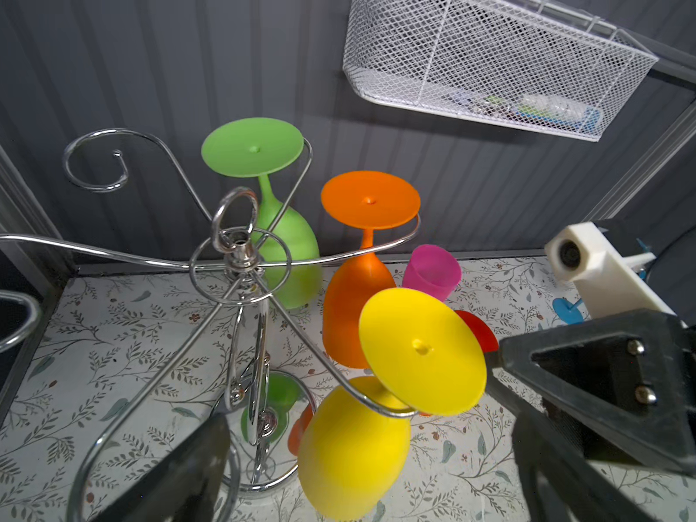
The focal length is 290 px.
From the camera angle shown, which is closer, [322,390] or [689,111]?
[322,390]

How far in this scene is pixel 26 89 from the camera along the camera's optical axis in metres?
0.366

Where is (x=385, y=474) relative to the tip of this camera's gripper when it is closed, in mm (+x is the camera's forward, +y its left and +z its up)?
(93, -18, -77)

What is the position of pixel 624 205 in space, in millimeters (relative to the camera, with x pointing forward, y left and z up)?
(714, -729, 136)

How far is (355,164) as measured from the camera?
1.708 ft

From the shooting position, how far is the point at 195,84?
39.2cm

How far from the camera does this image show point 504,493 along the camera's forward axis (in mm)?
409

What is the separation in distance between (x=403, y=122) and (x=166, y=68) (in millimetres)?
330

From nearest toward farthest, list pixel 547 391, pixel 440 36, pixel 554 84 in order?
pixel 547 391 < pixel 440 36 < pixel 554 84

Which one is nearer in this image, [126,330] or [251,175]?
[251,175]

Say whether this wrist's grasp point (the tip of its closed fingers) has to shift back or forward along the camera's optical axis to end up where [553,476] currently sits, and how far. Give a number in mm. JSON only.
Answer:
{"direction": "back", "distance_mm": 24}

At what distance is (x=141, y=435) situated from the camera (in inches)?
15.36

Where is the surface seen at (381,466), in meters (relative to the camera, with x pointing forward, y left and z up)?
(0.181, -0.021, -0.120)

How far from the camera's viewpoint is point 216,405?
420 mm

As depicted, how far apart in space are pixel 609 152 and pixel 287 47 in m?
0.710

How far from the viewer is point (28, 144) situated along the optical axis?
0.406 metres

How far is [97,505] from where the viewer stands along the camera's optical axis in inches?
13.53

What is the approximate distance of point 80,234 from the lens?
514 mm

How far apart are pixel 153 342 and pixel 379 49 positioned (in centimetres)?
48.2

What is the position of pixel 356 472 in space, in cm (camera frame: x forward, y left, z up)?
(18.2, -0.6, -12.2)

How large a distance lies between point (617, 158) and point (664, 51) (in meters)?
0.242

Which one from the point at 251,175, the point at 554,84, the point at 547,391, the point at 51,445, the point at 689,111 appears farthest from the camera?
the point at 689,111

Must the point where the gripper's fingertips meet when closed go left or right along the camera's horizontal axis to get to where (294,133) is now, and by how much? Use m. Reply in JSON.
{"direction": "left", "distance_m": 0.050}

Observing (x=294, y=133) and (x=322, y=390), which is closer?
(x=294, y=133)

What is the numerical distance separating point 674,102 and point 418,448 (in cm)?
81.6

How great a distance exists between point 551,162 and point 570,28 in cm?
37.1

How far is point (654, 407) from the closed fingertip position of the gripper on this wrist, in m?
0.140
